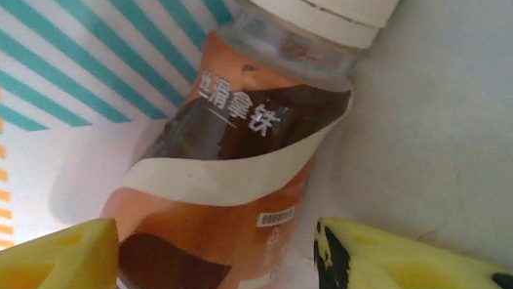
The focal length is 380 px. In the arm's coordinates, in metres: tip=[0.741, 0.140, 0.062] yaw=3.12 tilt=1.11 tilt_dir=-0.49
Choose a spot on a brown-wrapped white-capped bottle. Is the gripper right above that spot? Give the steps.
Brown-wrapped white-capped bottle: at (226, 180)
Where the gripper would land: (218, 237)
Error right in the image: about 0.011 m
Error up in the image: about 0.017 m
Image right, in the arm's axes = (cos(yaw), sin(yaw)) = (cos(3.12), sin(3.12)) = (-1.000, 0.022)
Image up, in the arm's axes = (-sin(yaw), cos(yaw)) = (-0.022, -1.000)
Move = error right * image right + error up * image up = 0.011 * (-1.000, 0.022) + 0.017 * (-0.022, -1.000) = (-0.011, -0.017) m
New position = tip + move = (0.741, 0.140) + (-0.011, -0.017) = (0.730, 0.123) m
Distance to move = sqrt((-0.011)^2 + (-0.017)^2) = 0.02025 m
Lined up (within 0.02 m)? 0.02025 >= 0.02, so no
